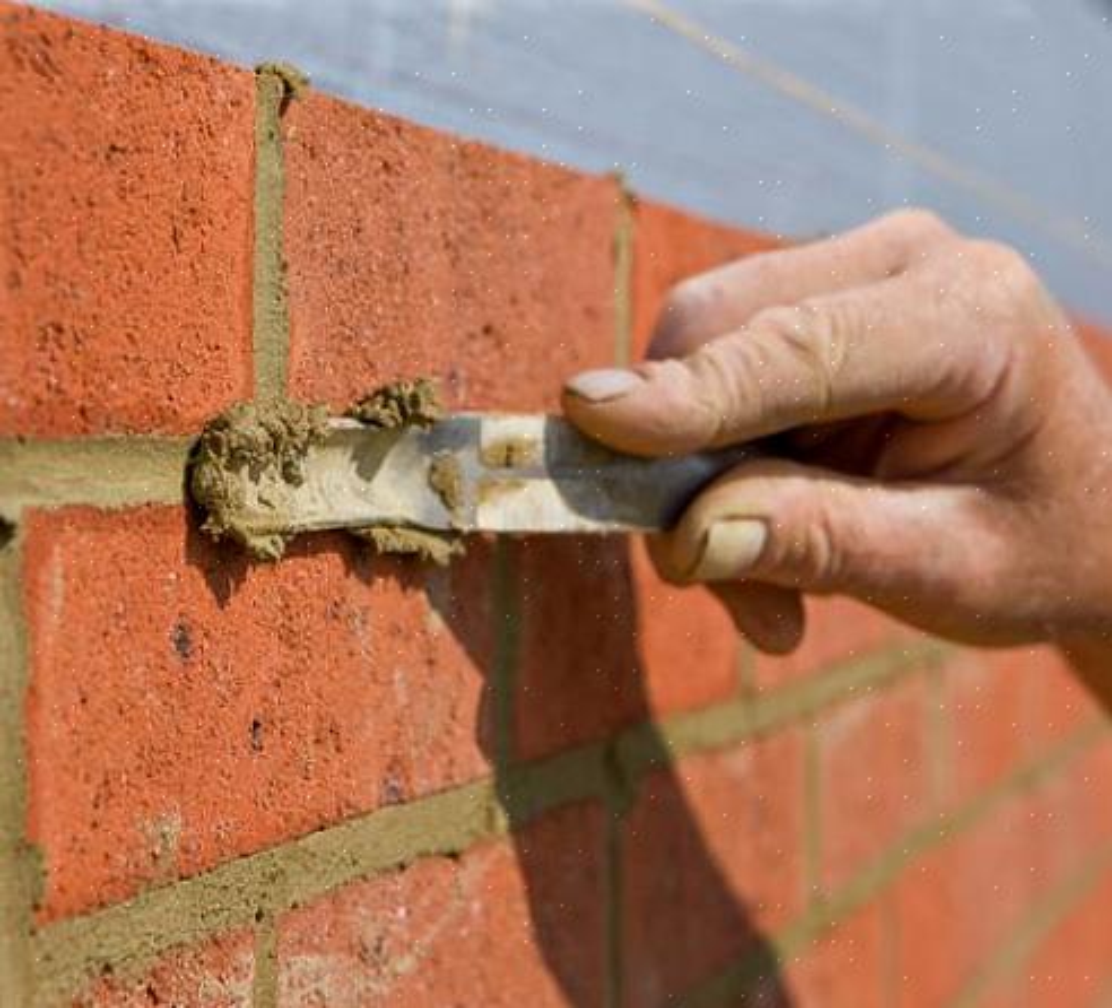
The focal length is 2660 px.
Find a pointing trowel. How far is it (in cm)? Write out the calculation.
Position in the image: (441, 482)
Opposite edges: (193, 487), (740, 455)
Span in the image = √((740 - 193)² + (487 - 455)²) = 548 px
Actual span ≈ 12.1 cm
Depth = focal length · actual span / span in the image = 2660 · 12.1 / 548 = 58.7 cm
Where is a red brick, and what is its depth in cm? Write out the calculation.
Position in the image: (229, 694)
Opposite edges: (30, 726), (487, 654)
Span in the image = √((487 - 30)² + (726 - 654)²) = 463 px
Actual span ≈ 9.2 cm
Depth = focal length · actual span / span in the image = 2660 · 9.2 / 463 = 52.9 cm
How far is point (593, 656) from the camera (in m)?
0.686
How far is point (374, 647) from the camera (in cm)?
58.2
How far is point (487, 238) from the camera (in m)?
0.627
